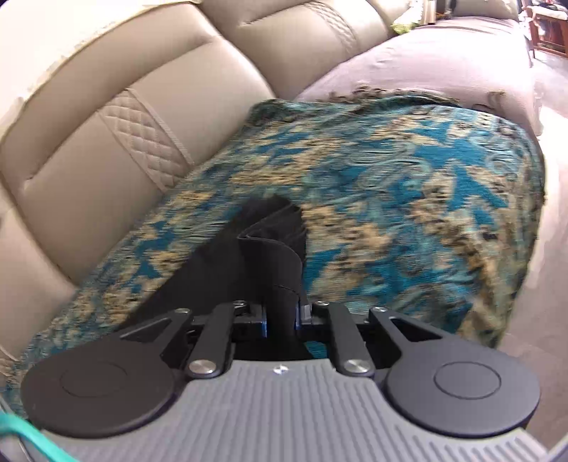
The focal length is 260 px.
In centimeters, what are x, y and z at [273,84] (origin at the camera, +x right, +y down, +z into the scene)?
(-1.8, -35.9, 61.0)

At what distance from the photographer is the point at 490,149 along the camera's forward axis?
0.201 meters

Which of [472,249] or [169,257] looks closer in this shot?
[472,249]

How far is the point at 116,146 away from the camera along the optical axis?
0.432 meters

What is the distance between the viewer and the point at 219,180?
0.351 metres

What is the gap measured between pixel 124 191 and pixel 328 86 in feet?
1.671

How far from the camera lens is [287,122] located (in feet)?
1.407

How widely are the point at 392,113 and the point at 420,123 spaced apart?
5.5 centimetres

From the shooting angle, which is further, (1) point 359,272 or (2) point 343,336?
(1) point 359,272

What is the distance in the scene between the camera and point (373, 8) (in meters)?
0.746

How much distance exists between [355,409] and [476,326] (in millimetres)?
141

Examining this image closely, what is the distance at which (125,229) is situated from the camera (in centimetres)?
46.8

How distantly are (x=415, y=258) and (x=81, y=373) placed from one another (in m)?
0.186

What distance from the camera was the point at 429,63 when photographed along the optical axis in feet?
1.355

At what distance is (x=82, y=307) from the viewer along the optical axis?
0.921 ft

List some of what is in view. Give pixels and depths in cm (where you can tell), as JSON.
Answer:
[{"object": "pants", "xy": [256, 270]}, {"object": "throw", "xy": [408, 199], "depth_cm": 19.9}]

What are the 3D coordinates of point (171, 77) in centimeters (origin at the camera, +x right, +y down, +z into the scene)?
(-23.9, -32.0, 47.6)

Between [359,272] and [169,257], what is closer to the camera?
[359,272]
